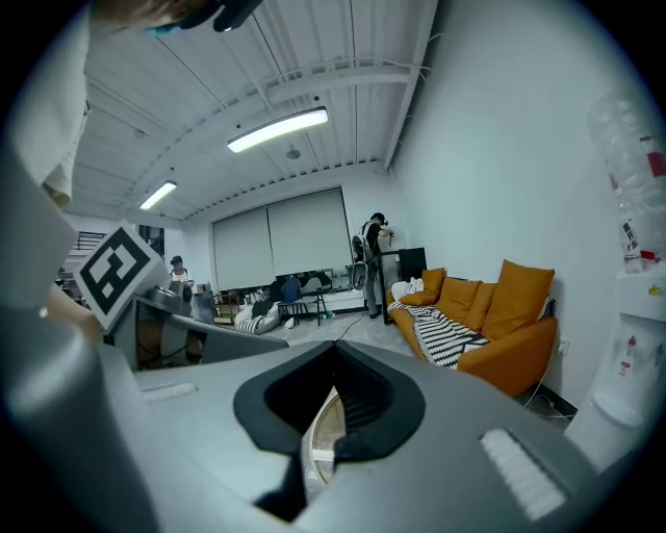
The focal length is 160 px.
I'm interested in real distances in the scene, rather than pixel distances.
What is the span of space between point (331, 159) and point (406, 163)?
1.322 m

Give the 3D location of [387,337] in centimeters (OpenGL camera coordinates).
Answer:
(61.7, -87.1, -169.3)

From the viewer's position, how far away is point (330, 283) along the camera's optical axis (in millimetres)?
3078

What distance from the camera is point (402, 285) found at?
1911 millimetres

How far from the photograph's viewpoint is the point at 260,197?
10.023 feet

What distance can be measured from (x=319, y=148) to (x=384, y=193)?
1.389 metres

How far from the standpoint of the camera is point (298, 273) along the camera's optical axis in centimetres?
316.6

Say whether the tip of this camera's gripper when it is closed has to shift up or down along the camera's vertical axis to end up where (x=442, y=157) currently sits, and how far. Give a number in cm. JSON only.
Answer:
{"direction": "up", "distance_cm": 105.9}

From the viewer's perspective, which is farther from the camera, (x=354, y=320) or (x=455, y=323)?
(x=354, y=320)

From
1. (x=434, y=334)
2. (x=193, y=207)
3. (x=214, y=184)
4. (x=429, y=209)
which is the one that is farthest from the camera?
(x=193, y=207)

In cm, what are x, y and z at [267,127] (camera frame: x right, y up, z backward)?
(-67.5, 137.3, -121.9)

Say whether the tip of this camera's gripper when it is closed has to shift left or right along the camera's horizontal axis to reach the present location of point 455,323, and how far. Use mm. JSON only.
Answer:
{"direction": "right", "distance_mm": 905}

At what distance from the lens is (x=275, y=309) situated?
2739 millimetres

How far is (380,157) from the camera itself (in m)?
2.604

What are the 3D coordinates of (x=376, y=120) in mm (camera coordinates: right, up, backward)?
(560, 1949, -1659)

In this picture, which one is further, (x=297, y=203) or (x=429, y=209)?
(x=297, y=203)

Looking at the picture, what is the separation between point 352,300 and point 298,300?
39.16 inches

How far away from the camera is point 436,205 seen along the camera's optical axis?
1.492 metres

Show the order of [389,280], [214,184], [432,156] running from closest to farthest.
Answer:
[432,156] < [389,280] < [214,184]

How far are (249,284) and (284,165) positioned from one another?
2.620 m

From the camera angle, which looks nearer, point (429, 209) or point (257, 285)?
point (429, 209)

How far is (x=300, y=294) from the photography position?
2857 mm

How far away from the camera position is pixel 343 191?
9.338ft

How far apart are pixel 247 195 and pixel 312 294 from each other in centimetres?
261.8

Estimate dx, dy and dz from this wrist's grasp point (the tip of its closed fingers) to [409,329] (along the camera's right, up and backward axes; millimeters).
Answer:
(620, -490, -1062)

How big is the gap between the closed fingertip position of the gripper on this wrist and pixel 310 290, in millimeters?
2840

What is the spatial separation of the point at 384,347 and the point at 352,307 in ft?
4.525
